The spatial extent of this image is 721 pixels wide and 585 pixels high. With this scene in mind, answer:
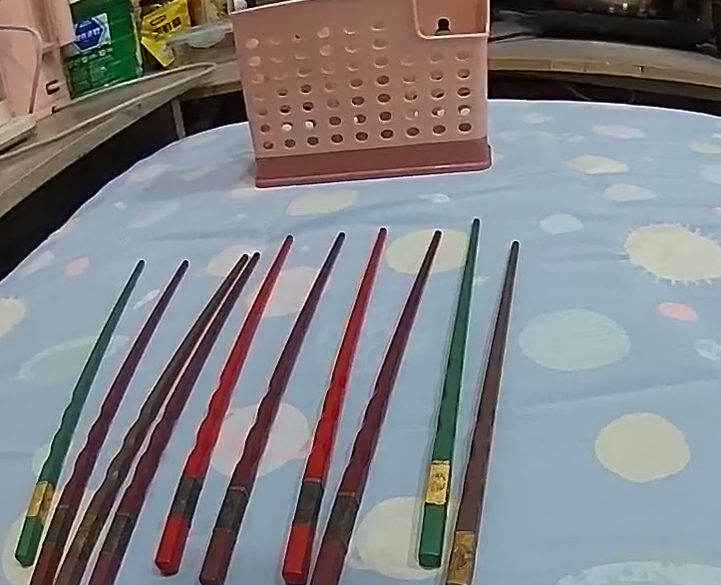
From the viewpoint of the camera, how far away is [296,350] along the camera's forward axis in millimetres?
285

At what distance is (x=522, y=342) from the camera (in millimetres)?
266

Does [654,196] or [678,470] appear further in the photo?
[654,196]

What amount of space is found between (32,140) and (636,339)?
702 millimetres

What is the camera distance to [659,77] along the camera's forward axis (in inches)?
27.42

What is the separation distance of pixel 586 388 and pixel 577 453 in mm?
37

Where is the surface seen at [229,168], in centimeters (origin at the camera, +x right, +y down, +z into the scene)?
(-12.2, -11.7, 55.8)

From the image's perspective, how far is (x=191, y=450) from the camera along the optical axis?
236 mm

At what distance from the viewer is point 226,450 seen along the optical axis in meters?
0.238

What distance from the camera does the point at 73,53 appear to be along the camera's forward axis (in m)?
0.842

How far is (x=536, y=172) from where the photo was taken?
440 millimetres

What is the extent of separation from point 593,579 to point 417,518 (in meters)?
0.062

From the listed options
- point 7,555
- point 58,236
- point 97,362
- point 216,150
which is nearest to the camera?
point 7,555

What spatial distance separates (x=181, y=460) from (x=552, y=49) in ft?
2.502

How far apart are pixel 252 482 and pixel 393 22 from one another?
331 mm

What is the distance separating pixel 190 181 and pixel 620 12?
0.714 m

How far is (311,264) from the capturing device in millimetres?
360

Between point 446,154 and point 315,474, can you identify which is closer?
point 315,474

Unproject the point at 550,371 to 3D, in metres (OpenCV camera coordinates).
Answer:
(0.078, 0.032, 0.245)

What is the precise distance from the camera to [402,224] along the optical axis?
1.265ft

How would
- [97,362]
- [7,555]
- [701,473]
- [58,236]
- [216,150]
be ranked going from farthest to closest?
[216,150], [58,236], [97,362], [7,555], [701,473]

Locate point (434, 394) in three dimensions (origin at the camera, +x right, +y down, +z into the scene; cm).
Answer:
(3.0, 4.1, 24.6)
